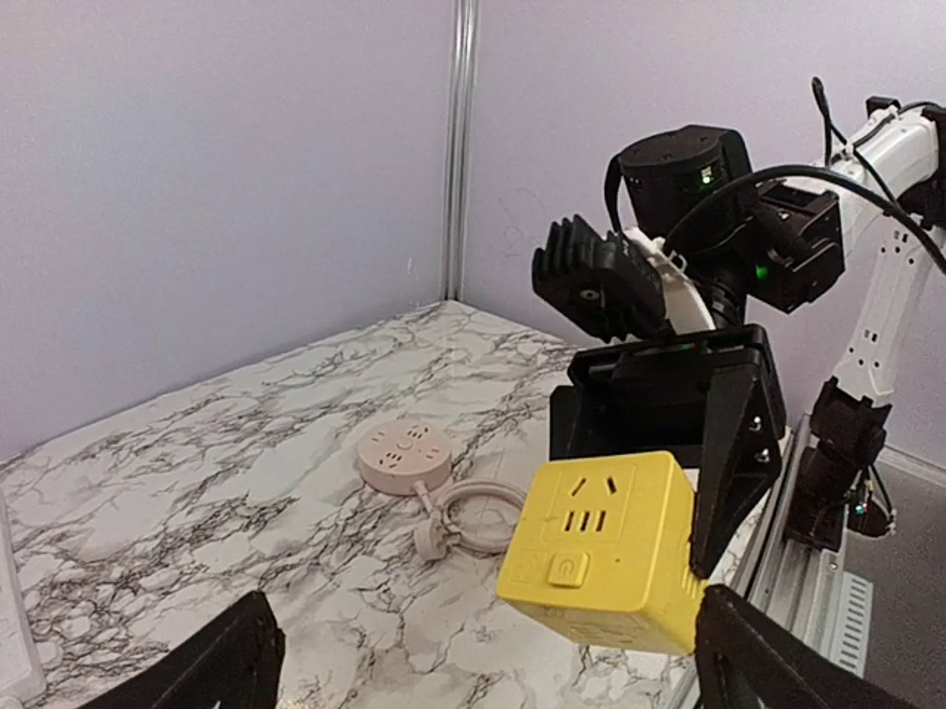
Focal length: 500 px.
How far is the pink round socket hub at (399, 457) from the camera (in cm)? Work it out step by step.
Physical size ≈ 9.5 cm
Endpoints: (358, 457), (450, 457)
Size in pixels = 450 - 358 = 92 px
Distance = focal length × physical size / size in pixels = 500 × 9.5 / 92 = 51.6 cm
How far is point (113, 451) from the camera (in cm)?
49.7
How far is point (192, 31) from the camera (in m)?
0.488
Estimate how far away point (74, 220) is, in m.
0.461
